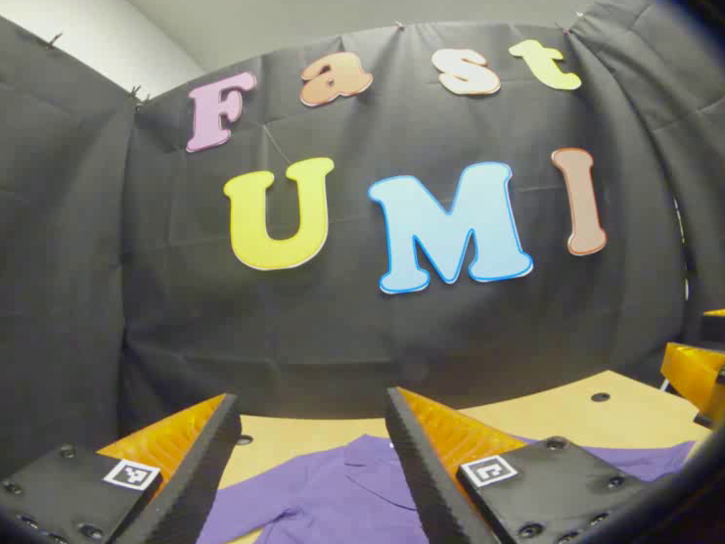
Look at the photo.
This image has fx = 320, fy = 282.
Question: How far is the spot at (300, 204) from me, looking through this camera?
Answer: around 891 millimeters

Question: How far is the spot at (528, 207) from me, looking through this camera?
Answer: around 745 millimeters

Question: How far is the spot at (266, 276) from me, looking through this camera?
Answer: around 883 millimeters

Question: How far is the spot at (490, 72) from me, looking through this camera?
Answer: around 791 millimeters

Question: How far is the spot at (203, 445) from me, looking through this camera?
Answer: around 92 millimeters

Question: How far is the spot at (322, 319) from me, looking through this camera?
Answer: around 836 millimeters

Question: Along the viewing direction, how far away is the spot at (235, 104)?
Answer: around 989 millimeters

